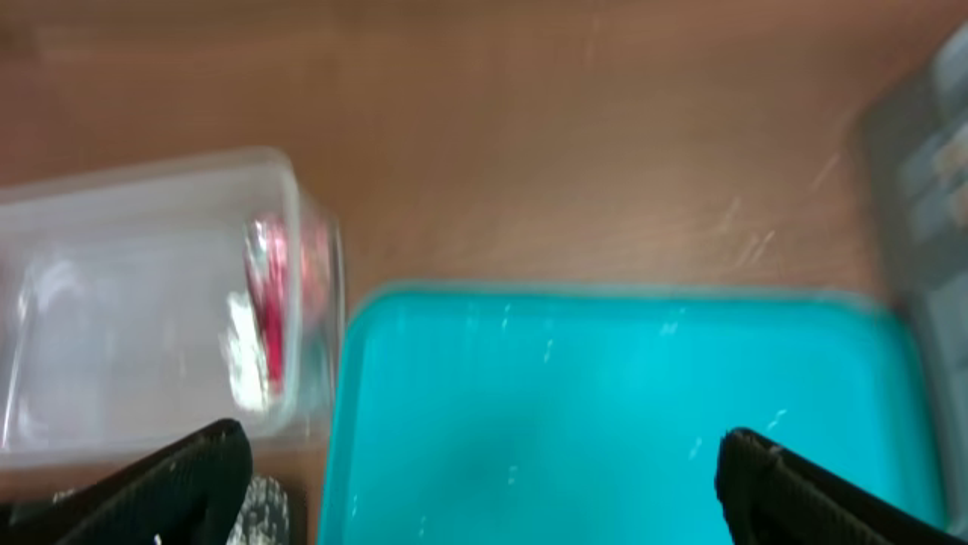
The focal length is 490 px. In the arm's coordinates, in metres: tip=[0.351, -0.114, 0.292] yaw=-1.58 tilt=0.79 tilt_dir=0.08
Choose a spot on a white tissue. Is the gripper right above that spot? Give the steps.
White tissue: at (244, 324)
Where the gripper would land: (517, 444)
Error right in the image: about -0.202 m
Error up in the image: about 0.083 m
Image right, in the arm's axes = (cos(yaw), sin(yaw)) = (cos(-1.58), sin(-1.58)) = (-0.009, -1.000)
Image up, in the arm's axes = (-sin(yaw), cos(yaw)) = (1.000, -0.009)
Move = error right * image right + error up * image up = -0.202 * (-0.009, -1.000) + 0.083 * (1.000, -0.009) = (0.085, 0.201) m
Target = tip + move = (0.351, -0.114) + (0.085, 0.201) = (0.436, 0.087) m
Distance to move = sqrt(0.085^2 + 0.201^2) = 0.218 m
Lined up (within 0.02 m)? 0.218 >= 0.02, so no
